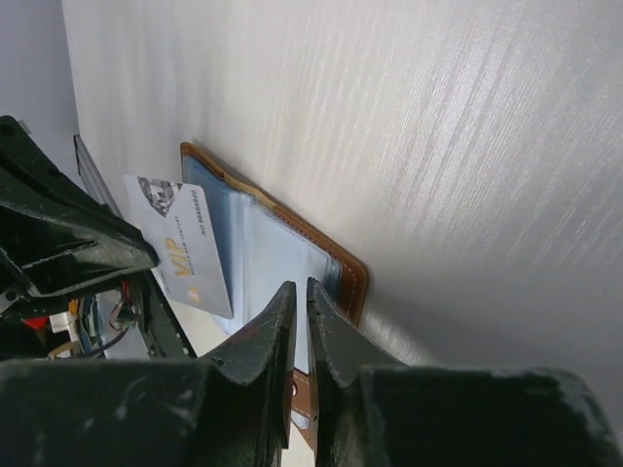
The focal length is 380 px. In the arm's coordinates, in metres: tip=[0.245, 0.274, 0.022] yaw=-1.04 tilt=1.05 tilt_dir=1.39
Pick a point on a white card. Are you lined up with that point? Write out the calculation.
White card: at (180, 248)
Going straight down, the gripper lands at: (322, 282)
Offset right in the picture ≈ -0.094 m
Offset up in the picture ≈ -0.005 m, ignoring height (the point only appears above the landing spot because of the viewpoint)
Picture right, in the arm's axes = (cos(yaw), sin(yaw)) = (cos(-1.04), sin(-1.04)) = (0.506, -0.862)
Picture up, in the arm's axes = (-sin(yaw), cos(yaw)) = (0.862, 0.506)
Move = offset right × picture right + offset up × picture up = -0.094 × (0.506, -0.862) + (-0.005) × (0.862, 0.506) = (-0.052, 0.078) m
Goal = tip + move = (0.245, 0.274) + (-0.052, 0.078) = (0.193, 0.352) m
Length of the move = √((-0.052)² + 0.078²) = 0.094 m
Lined up (within 0.02 m)? 0.094 ≥ 0.02, so no
